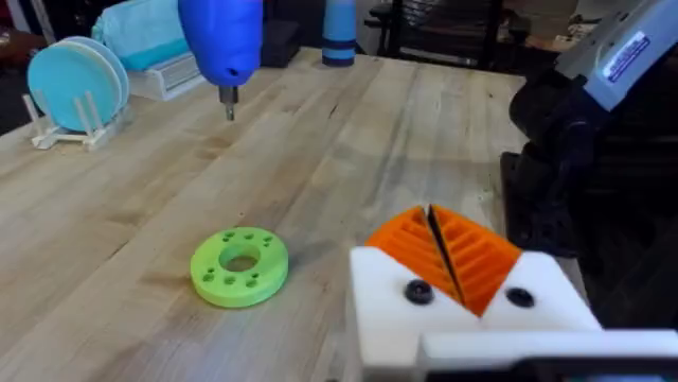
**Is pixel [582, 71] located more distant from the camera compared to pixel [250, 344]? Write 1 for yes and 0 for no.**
1

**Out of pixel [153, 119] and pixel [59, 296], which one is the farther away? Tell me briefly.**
Pixel [153, 119] is further.

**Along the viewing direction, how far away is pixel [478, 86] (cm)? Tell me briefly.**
Estimated at 80.0 centimeters.

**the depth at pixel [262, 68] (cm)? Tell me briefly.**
Approximately 83.0 centimeters.

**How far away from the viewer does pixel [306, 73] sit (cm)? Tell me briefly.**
That's 81.9 centimeters.

